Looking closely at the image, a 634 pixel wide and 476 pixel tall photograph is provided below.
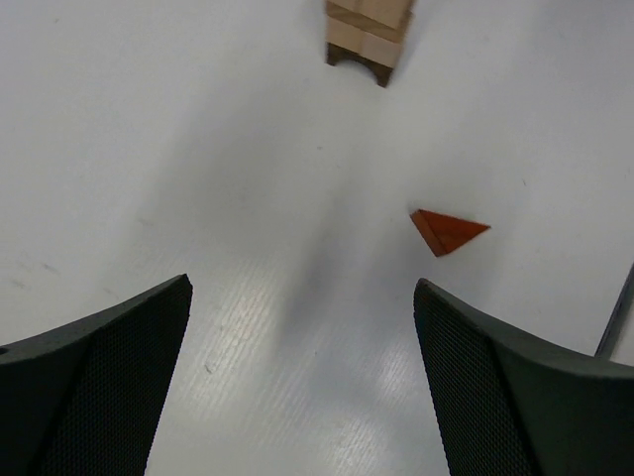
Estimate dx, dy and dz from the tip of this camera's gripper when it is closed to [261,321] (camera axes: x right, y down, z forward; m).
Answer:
(-0.038, 0.048, 0.163)

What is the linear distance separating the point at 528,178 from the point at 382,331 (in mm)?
178

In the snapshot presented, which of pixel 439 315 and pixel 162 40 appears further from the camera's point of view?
pixel 162 40

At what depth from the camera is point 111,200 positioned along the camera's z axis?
0.327m

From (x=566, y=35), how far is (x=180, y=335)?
0.398 meters

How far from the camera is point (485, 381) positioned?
8.5 centimetres

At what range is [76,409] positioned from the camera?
8.1 cm

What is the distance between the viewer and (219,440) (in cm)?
30.2

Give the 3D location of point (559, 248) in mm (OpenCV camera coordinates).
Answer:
(201, 7, 316)

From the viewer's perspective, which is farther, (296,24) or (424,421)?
(296,24)

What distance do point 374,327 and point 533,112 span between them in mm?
229

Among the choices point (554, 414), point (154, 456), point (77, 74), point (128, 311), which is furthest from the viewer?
point (77, 74)

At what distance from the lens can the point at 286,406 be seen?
0.304m

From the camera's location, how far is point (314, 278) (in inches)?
12.44

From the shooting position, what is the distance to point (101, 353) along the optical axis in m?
0.090

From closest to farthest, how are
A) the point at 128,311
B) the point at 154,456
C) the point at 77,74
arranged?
1. the point at 128,311
2. the point at 154,456
3. the point at 77,74

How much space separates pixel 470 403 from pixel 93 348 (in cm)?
8.9

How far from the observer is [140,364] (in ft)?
0.358

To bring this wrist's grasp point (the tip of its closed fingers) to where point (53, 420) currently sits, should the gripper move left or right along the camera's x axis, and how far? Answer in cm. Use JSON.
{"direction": "left", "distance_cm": 4.5}

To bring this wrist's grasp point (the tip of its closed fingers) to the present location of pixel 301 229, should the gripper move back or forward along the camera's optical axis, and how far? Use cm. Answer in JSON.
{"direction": "forward", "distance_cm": 17.2}

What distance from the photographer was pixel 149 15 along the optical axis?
1.139 feet

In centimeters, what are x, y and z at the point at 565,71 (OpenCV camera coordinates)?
(21.8, -14.7, 33.4)

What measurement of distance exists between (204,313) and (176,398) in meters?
0.069

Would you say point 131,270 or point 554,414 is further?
point 131,270

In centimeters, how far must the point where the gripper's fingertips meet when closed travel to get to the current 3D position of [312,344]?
17.3

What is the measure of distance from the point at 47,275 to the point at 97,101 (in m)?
0.155

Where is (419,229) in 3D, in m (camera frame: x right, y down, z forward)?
(0.085, -0.009, 0.318)
